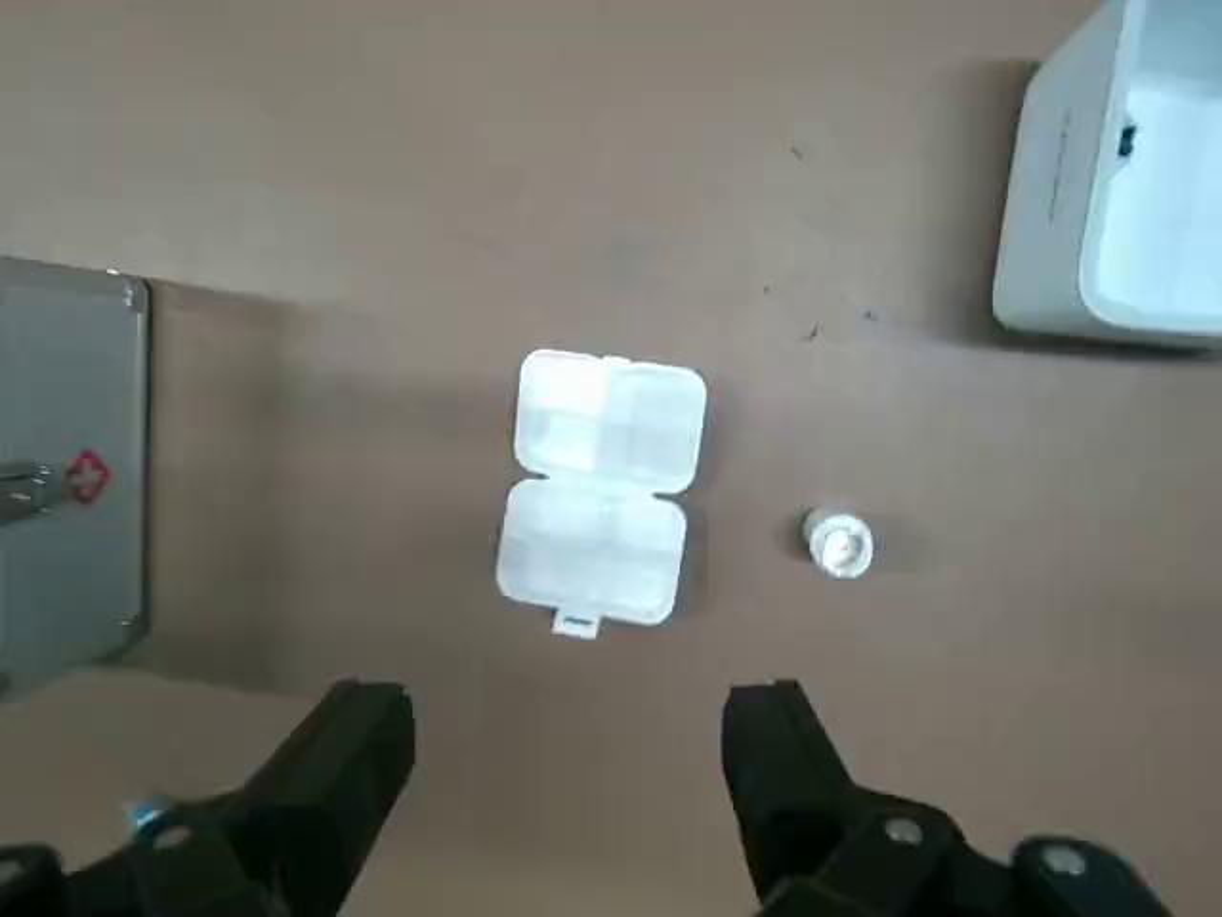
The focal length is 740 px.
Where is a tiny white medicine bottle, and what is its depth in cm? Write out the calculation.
Location: (839, 541)
Opposite edges: (804, 539), (874, 550)
Size in the image = sqrt((874 - 804)^2 + (550 - 539)^2) = 71 px
Real size: about 3.8 cm
Distance = focal length * real size / size in the image = 740 * 3.8 / 71 = 39.6 cm
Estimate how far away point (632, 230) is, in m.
0.438
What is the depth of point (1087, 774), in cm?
44.7
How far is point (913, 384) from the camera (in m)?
0.430
